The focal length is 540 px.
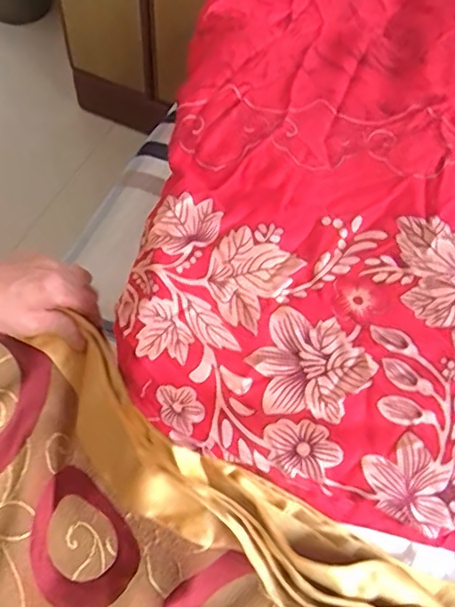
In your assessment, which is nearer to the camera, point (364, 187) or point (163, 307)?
point (163, 307)

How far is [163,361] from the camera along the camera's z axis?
0.361m

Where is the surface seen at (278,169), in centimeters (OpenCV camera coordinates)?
(3.7, -9.6, 42.6)

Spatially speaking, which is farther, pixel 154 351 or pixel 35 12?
pixel 35 12

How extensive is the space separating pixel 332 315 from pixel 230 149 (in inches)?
6.35

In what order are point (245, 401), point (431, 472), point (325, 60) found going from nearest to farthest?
point (431, 472) → point (245, 401) → point (325, 60)

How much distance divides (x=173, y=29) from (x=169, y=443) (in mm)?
1026

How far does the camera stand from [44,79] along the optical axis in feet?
5.308

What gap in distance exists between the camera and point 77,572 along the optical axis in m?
0.408

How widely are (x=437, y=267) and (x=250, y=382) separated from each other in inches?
5.89

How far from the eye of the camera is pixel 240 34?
1.662 feet

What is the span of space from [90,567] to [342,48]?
48.4cm

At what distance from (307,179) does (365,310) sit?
4.51 inches

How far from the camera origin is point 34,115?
164.2cm

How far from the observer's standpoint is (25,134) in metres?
1.658

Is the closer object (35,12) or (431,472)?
(431,472)

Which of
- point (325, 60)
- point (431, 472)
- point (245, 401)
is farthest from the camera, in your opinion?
point (325, 60)

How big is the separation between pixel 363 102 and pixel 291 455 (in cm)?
30.6

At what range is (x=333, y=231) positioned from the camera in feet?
1.332

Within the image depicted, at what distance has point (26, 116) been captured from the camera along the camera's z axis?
1.648m

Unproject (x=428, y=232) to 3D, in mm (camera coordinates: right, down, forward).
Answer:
(138, -45, 392)

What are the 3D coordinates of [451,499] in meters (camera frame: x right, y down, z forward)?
(0.131, 0.116, 0.307)

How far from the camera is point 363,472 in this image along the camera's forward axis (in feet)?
1.028
